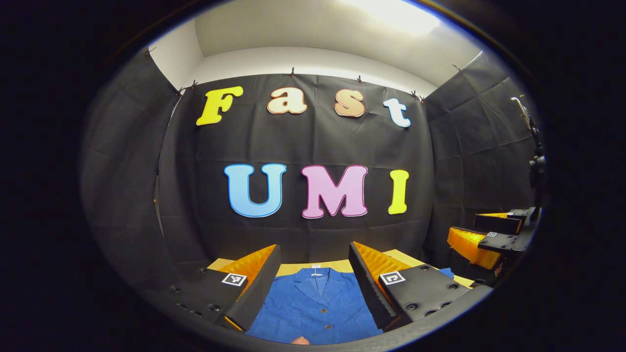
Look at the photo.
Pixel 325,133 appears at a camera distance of 82.6 centimeters.
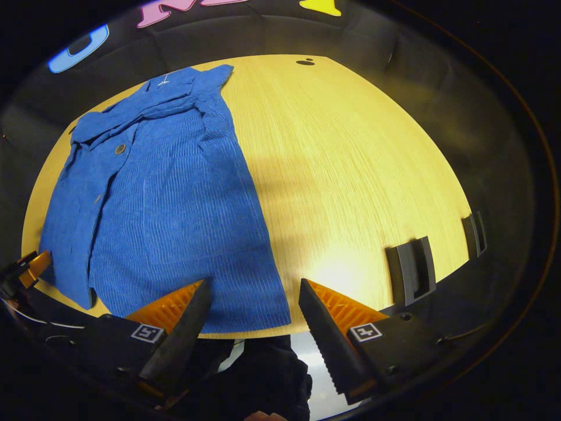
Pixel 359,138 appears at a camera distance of 23.8 centimeters.
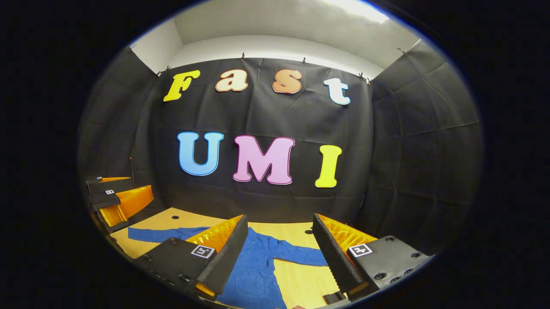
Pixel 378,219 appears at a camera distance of 66.4 centimeters.
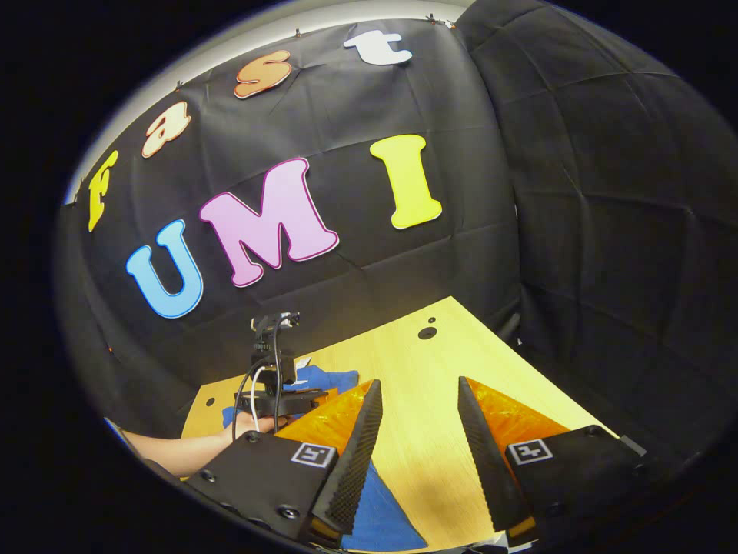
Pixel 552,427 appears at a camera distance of 6.3 centimeters.
